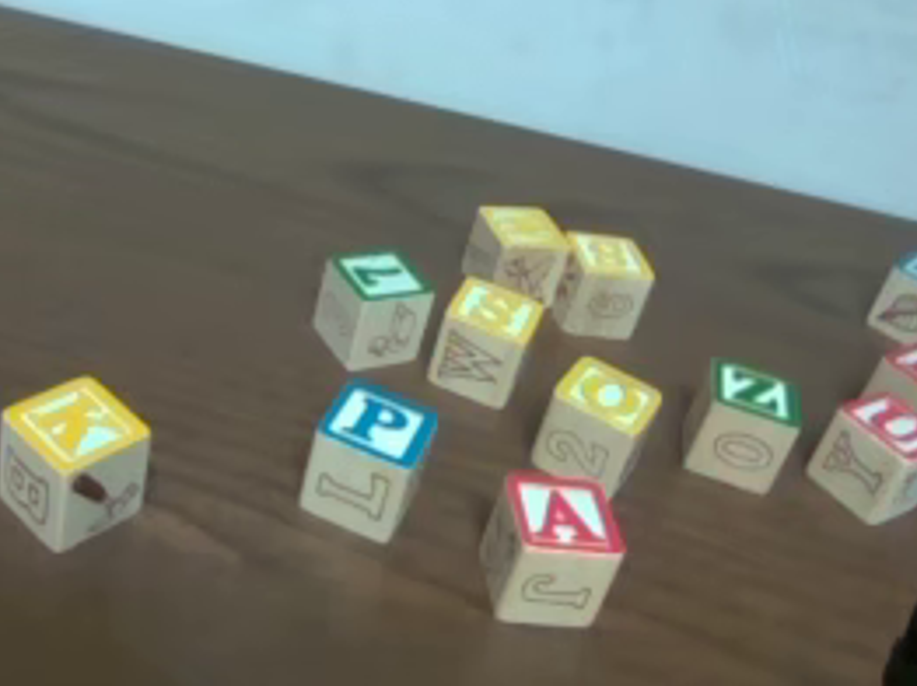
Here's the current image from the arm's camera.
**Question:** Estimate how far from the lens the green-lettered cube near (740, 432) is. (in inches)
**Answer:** About 14.9 in from the camera.

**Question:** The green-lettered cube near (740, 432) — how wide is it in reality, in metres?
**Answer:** Maybe 0.034 m.

